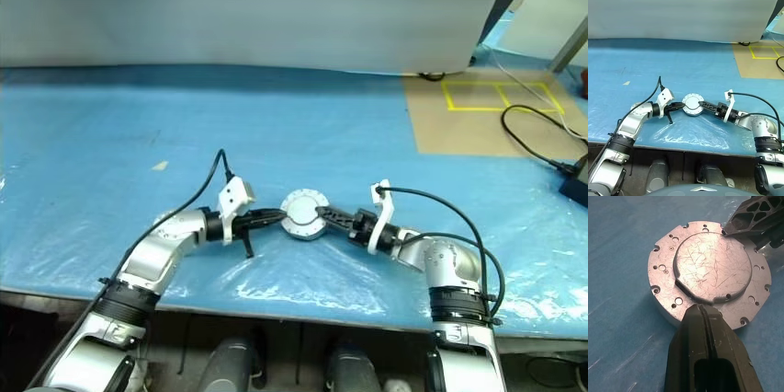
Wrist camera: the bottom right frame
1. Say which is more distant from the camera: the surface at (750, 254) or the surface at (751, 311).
The surface at (750, 254).
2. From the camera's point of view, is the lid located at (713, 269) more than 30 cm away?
No.
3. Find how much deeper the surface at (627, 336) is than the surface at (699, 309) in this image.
4.1 cm.
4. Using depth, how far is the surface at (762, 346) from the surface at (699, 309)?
8.1 cm.
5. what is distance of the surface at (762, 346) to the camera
13.1 cm.
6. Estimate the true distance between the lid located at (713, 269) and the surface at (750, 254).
4.2 cm.
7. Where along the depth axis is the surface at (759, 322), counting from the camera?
14.5 cm.
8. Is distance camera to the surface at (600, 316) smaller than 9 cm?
No.
